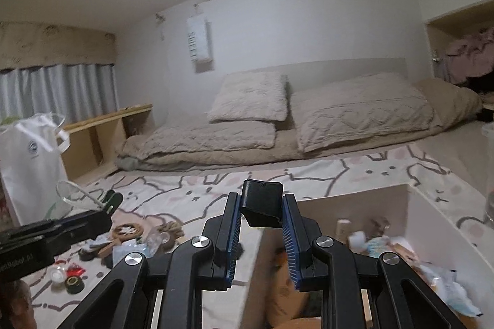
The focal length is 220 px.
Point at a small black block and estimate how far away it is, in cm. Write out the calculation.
Pixel: (262, 202)
Edge pixels: (261, 227), (262, 181)
Apparent size = sqrt((262 - 261)**2 + (227 - 181)**2) = 46 px
Real size ~ 2.6 cm
Distance = focal length * real size / apparent size = 220 * 2.6 / 46 = 12.4 cm
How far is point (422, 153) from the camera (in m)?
0.620
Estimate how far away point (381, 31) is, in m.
1.096
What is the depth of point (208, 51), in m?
1.166
